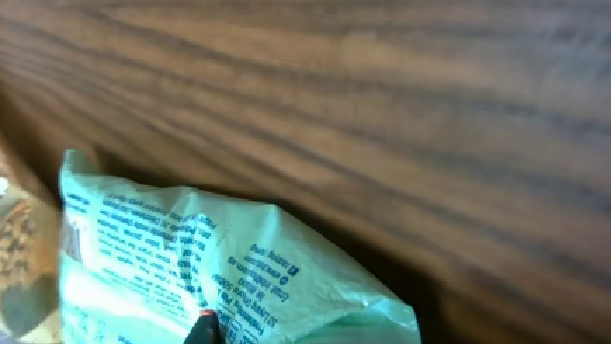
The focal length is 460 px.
Which of point (291, 247) and point (96, 187) is at the greater distance from the camera?
Answer:
point (96, 187)
How far is point (291, 247) away from point (96, 187)? Round it.
Answer:
3 inches
What distance separates point (92, 42) from the camera? Round it.
Answer:
5 inches
How far away does point (274, 164) sit from the point where this was shot? Round it.
Answer:
4 inches
Is point (257, 236) nearer the camera than point (34, 288) is?
Answer:
yep
What's the camera's distance to point (235, 136)? Round it.
Answer:
4 inches
